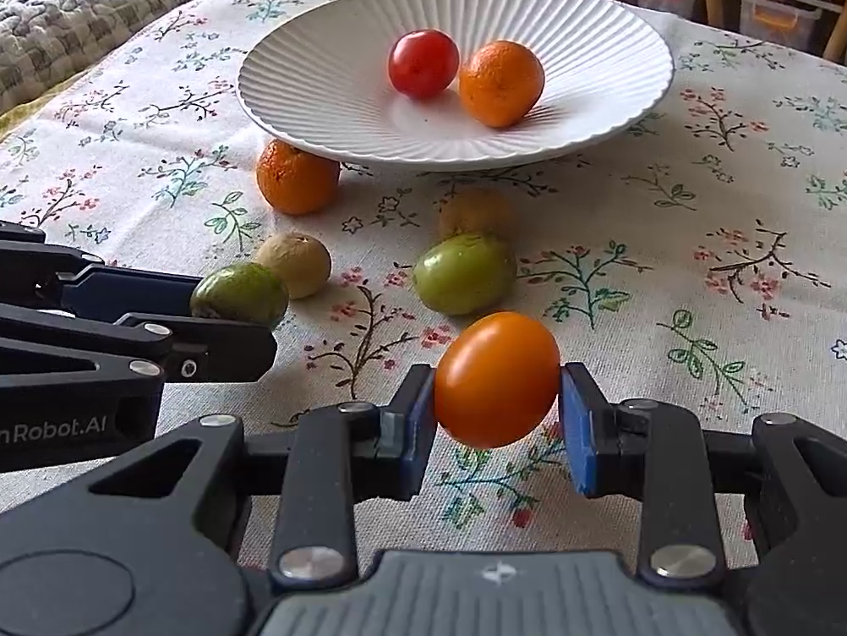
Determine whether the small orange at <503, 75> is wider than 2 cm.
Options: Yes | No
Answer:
Yes
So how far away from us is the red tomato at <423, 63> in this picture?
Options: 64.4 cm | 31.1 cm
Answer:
31.1 cm
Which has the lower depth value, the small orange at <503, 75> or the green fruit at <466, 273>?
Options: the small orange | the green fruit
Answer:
the green fruit
